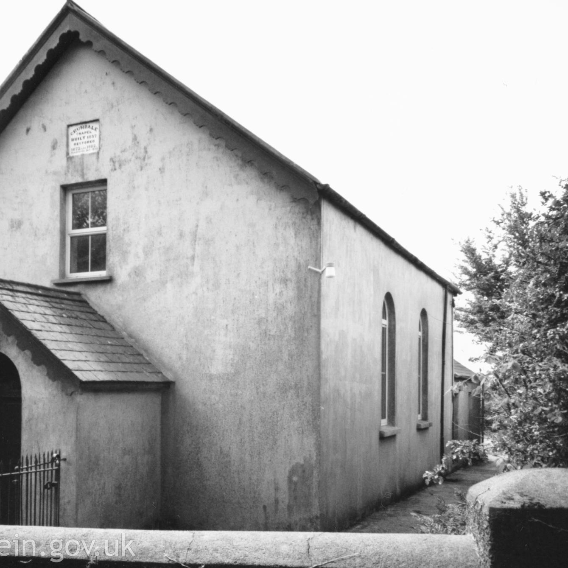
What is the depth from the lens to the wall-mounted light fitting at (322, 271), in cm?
1041.4
